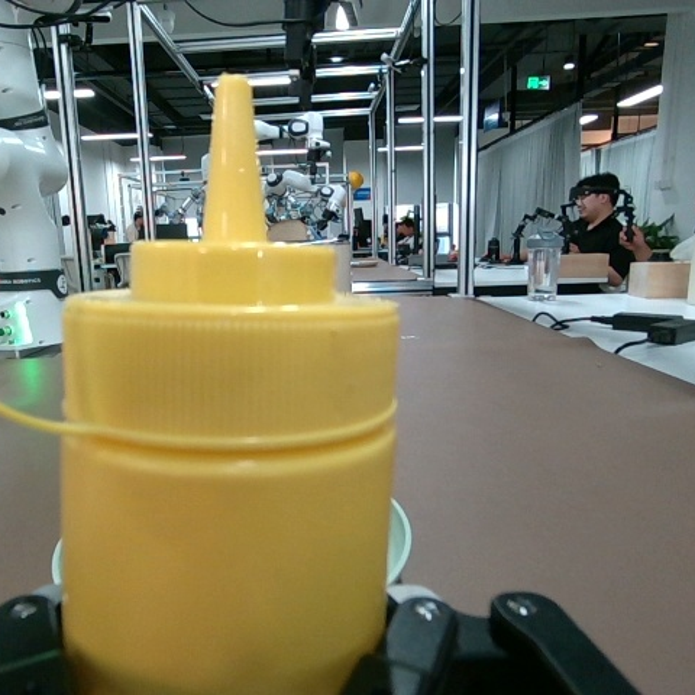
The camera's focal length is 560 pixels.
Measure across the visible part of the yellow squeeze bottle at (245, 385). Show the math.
Real size ≈ 5.5 cm
Opposite edges: (65, 383), (392, 388)
Apparent size = √((392 − 65)² + (388 − 383)²) = 327 px
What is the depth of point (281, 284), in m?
0.089
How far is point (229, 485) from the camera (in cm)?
8.2
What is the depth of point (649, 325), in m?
0.962
